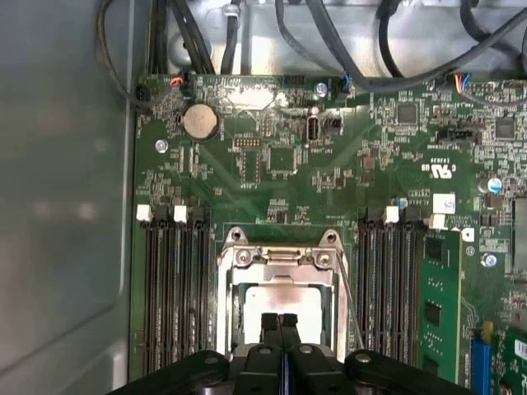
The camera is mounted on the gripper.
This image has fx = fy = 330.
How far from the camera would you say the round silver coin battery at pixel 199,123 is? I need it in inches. 7.5
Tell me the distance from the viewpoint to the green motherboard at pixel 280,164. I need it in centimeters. 19.4
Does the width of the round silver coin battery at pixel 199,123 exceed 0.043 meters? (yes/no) No
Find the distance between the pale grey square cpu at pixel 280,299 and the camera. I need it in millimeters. 184
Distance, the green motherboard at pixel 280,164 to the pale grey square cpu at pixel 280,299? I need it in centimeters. 7.7
